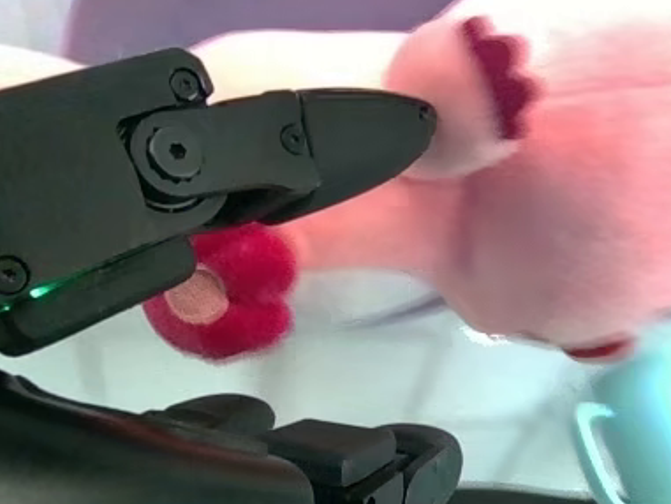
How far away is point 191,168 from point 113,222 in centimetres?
1.1

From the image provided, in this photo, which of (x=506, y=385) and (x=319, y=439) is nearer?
(x=319, y=439)

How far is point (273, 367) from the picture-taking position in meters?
0.37

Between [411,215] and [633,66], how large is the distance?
5.3cm

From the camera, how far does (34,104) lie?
2.97 inches

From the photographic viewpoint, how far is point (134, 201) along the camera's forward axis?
81 mm

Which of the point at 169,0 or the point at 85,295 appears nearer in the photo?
the point at 85,295

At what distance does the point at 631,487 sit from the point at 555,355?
0.08 m

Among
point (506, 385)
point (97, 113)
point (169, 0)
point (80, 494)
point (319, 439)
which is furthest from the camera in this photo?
point (506, 385)

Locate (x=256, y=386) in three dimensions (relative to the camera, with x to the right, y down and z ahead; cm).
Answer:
(-4.4, 7.5, 37.9)

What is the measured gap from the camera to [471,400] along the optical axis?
0.42 m

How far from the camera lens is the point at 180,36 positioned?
221mm

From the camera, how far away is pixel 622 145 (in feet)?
0.45

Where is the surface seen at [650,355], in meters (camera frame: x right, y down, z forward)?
(0.174, 0.057, 0.381)

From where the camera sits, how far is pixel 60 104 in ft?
0.25

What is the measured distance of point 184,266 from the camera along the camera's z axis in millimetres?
88

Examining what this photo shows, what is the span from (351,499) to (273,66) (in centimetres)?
8.0

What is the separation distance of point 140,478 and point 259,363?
30.3 cm

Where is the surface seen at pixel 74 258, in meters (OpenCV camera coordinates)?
(-0.028, 0.001, 0.076)

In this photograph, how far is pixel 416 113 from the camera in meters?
0.12

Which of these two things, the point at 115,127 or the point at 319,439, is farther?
the point at 319,439

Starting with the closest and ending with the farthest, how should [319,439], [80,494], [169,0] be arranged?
[80,494]
[319,439]
[169,0]
